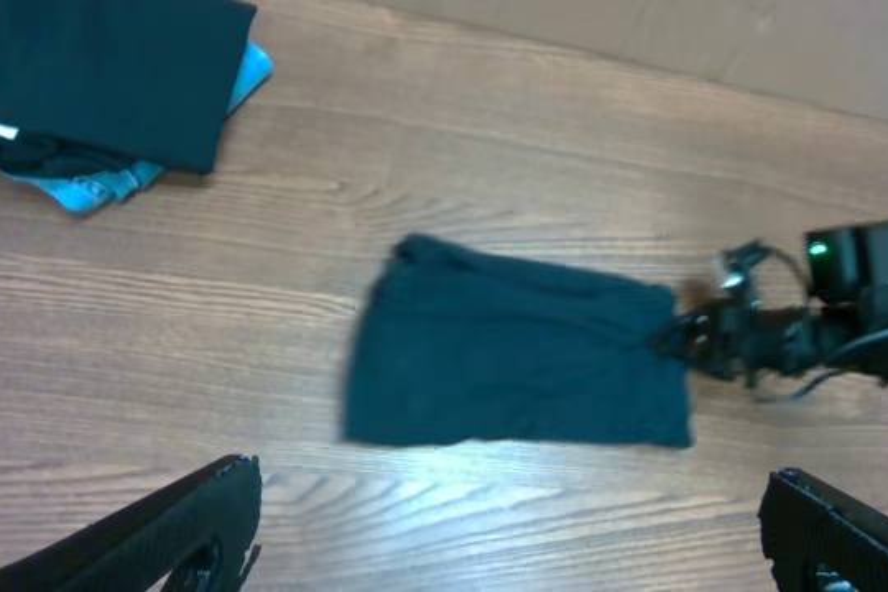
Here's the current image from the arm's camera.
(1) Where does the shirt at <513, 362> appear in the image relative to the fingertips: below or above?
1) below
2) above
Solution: 2
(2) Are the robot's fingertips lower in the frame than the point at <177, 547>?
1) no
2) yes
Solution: 1
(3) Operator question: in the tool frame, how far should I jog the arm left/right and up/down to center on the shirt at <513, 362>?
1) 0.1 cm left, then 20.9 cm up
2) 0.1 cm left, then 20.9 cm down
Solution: 2
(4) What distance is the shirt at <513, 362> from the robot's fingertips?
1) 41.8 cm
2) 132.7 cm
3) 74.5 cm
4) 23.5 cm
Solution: 1
